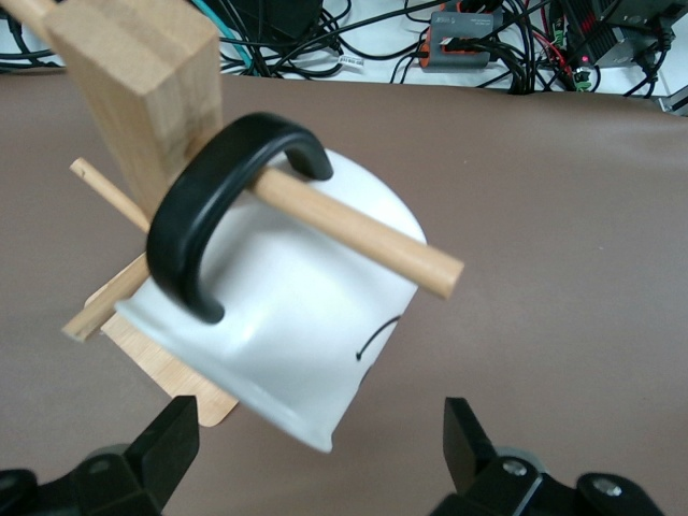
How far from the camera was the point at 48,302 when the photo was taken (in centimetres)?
37.1

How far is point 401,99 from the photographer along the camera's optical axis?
53.1 cm

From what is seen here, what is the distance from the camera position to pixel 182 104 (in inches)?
3.82

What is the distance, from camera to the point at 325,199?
4.14 inches

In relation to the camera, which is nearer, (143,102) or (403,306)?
(143,102)

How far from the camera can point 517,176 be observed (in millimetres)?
543

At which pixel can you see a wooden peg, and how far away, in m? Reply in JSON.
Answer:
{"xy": [354, 232], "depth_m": 0.101}

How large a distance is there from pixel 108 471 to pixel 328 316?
70 mm

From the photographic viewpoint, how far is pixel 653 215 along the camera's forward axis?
1.915ft

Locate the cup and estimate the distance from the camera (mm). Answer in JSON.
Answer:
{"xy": [312, 312], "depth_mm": 129}

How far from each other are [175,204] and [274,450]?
13.48 inches

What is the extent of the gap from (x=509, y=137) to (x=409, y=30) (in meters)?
0.203

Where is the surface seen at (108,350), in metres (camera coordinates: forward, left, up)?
(0.372, 0.215, -0.079)

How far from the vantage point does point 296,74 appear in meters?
0.517

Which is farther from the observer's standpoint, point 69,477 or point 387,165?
point 387,165

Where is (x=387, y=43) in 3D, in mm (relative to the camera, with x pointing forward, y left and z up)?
(561, -54, 297)

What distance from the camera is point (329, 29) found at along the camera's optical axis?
21.22 inches

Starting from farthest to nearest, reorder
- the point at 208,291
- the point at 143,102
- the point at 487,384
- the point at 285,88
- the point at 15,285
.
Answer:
the point at 285,88, the point at 487,384, the point at 15,285, the point at 208,291, the point at 143,102
